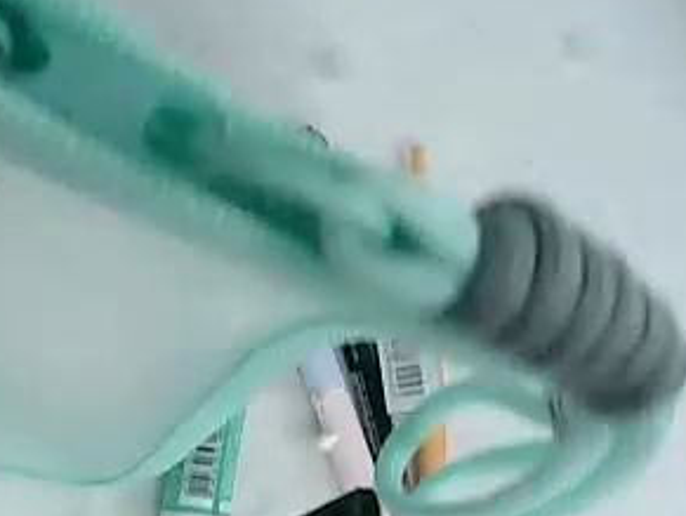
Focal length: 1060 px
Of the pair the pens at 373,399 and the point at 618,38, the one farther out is the point at 618,38.
